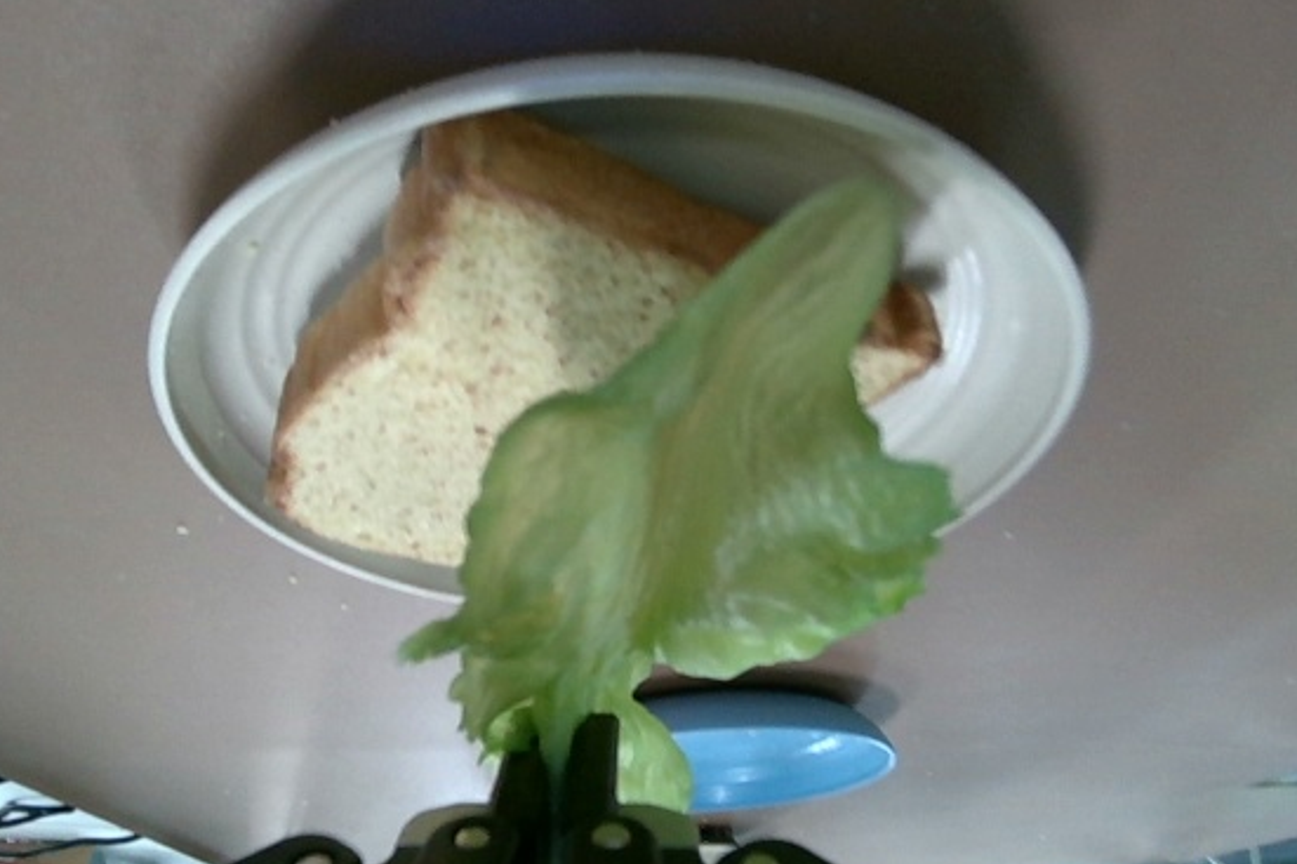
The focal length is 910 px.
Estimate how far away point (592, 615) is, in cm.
14.1
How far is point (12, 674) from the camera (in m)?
0.410
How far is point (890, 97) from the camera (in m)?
0.161
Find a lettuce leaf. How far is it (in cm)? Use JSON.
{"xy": [704, 516], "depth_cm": 14.5}
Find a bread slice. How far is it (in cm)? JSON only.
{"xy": [537, 257], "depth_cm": 15.3}
